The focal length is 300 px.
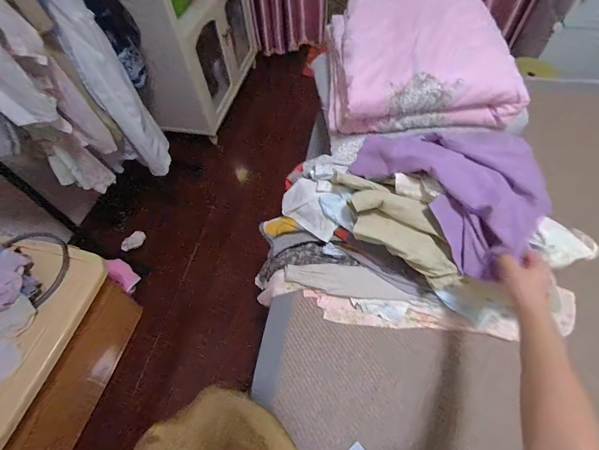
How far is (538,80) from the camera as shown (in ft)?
5.171

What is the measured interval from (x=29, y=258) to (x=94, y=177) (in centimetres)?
33.6

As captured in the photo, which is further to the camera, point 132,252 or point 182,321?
point 132,252

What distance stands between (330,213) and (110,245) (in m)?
1.171

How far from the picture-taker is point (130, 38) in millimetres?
1074

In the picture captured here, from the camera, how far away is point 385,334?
69.4 cm

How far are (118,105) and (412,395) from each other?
44.23 inches

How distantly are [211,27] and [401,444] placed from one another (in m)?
1.847

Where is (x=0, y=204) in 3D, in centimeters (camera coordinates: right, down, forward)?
(-100.4, -6.6, 102.3)

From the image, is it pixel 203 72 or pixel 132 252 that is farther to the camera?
pixel 203 72

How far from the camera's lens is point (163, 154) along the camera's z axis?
3.872 feet

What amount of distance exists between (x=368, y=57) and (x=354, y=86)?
109 millimetres

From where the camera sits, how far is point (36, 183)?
1.007 metres

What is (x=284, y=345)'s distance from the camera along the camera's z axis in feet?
2.225

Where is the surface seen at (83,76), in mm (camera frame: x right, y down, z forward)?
(-593, -408, 838)

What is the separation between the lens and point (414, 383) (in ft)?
2.072

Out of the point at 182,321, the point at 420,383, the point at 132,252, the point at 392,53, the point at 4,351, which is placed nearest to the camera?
the point at 420,383

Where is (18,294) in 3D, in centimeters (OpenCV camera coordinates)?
(-78.5, 19.4, 85.0)

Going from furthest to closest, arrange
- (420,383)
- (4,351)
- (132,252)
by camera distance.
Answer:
1. (132,252)
2. (4,351)
3. (420,383)

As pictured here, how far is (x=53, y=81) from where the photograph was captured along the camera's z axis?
0.752m

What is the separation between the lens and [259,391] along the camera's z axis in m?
0.639

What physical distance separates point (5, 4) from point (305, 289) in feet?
2.916

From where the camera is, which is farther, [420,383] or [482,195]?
[420,383]
